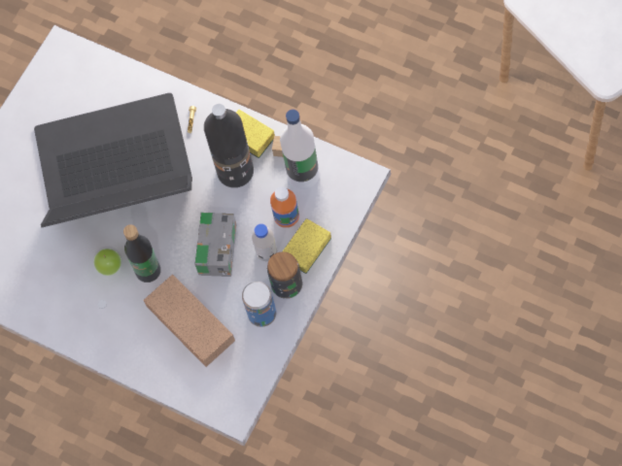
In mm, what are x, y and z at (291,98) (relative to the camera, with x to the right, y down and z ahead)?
(-61, -410, 4798)

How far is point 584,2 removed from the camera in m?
4.327

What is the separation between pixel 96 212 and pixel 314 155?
0.506 metres

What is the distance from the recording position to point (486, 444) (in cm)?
432.8

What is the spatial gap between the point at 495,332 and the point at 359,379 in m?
0.407

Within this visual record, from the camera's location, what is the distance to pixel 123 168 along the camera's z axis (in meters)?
3.725

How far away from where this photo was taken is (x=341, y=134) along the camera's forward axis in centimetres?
473.7

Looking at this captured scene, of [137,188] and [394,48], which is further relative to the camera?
[394,48]

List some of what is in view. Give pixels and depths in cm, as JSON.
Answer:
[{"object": "box", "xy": [190, 320], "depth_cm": 352.5}]

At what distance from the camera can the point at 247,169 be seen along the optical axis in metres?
3.646

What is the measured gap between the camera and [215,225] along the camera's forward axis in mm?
3589

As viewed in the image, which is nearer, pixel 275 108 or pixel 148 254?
pixel 148 254

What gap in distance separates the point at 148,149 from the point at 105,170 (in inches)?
4.41

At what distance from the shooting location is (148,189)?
142.27 inches

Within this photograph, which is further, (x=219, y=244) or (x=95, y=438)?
(x=95, y=438)

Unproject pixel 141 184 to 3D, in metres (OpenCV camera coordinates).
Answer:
(-0.399, -0.113, 3.705)

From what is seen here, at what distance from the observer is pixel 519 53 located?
189.02 inches

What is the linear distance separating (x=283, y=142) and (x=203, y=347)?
0.489 m
